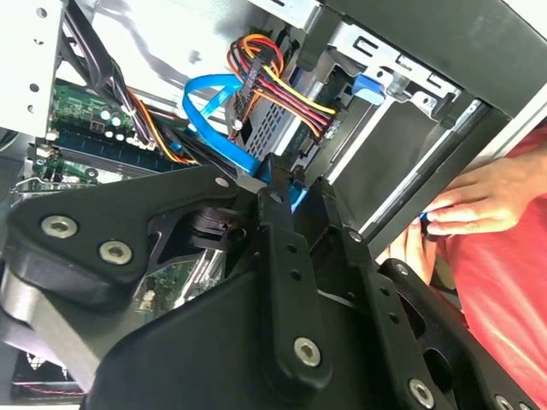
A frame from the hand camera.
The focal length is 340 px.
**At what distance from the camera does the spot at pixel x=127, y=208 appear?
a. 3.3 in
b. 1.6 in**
a.

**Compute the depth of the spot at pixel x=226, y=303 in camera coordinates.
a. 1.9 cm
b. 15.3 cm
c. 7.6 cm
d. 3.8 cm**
c.

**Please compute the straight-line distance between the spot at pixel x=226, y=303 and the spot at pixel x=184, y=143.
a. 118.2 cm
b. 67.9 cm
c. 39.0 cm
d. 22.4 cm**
d.

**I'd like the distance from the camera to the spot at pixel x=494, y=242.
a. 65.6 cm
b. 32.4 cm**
a.

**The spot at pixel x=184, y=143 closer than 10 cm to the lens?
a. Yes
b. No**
b.

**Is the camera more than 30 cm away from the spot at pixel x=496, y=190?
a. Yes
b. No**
a.

